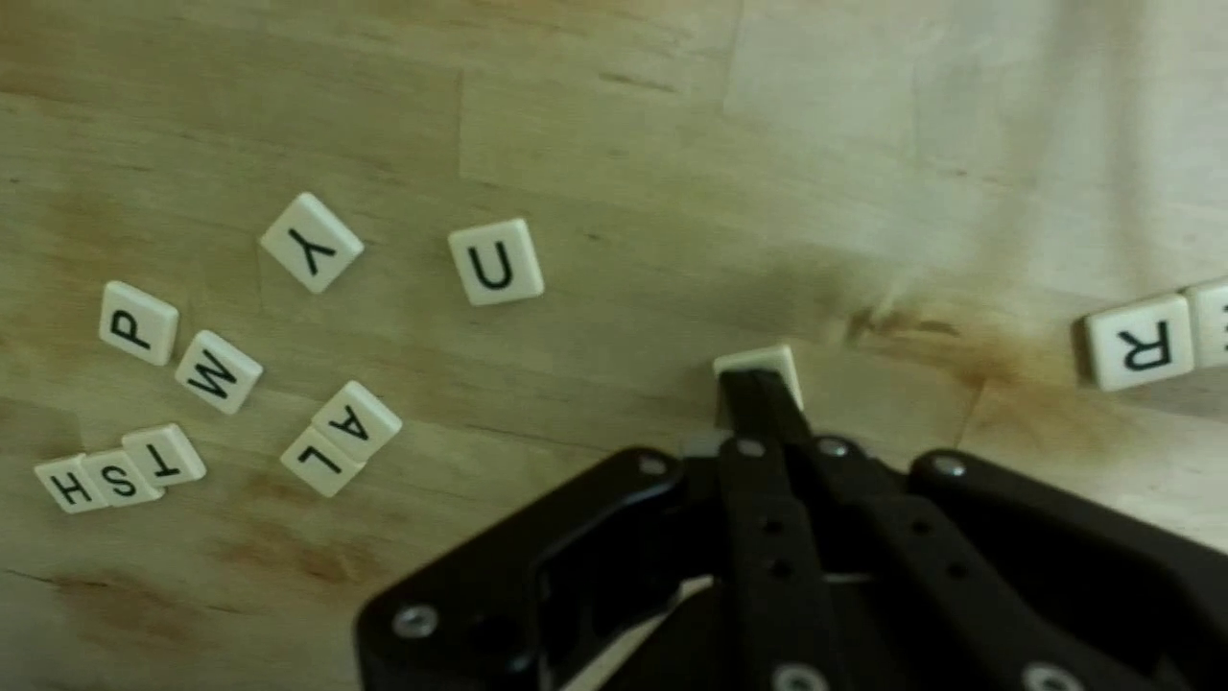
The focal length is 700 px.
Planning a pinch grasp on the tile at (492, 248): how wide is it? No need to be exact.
Just about 2 centimeters.
